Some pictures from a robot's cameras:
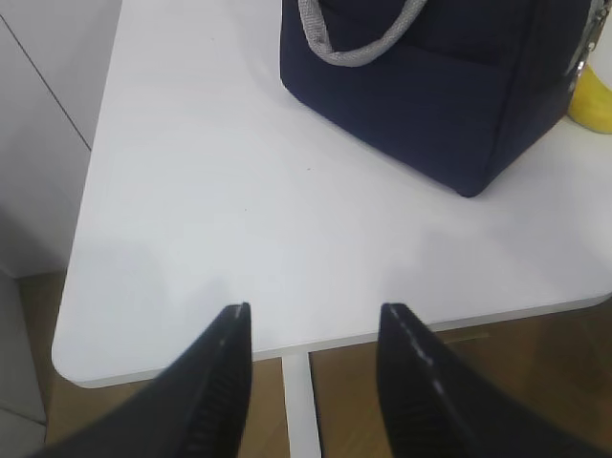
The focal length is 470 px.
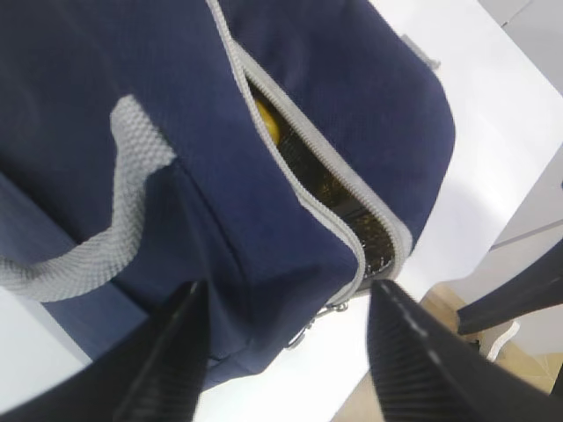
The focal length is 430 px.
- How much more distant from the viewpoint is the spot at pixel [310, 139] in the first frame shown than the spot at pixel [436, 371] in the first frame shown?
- The spot at pixel [310, 139] in the first frame shown is farther by 28.7 centimetres.
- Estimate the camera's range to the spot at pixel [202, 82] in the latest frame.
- Its depth is about 10.7 centimetres.
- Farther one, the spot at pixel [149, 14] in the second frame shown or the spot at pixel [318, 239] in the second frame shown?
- Looks like the spot at pixel [318, 239] in the second frame shown.
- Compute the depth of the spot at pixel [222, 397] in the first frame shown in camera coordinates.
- Estimated at 8.7 centimetres.
